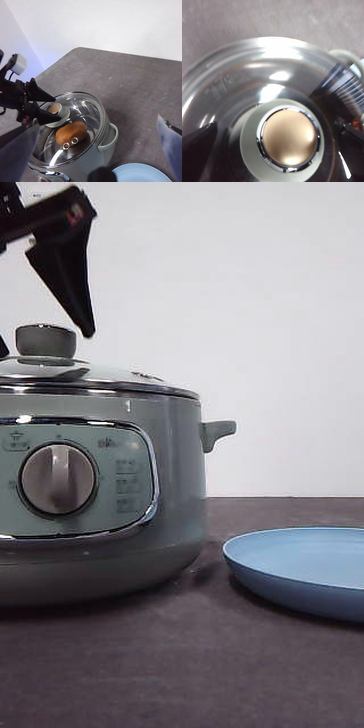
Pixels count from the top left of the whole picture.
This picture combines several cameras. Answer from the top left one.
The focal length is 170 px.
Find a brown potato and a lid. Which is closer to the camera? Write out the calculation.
Brown potato: pixel (71, 133), depth ~ 47.2 cm
Lid: pixel (89, 110), depth ~ 53.2 cm
Compare the depths: 47.2 < 53.2
Closer to the camera: brown potato
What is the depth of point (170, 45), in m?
0.720
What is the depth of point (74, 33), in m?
1.063
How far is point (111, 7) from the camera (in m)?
0.773
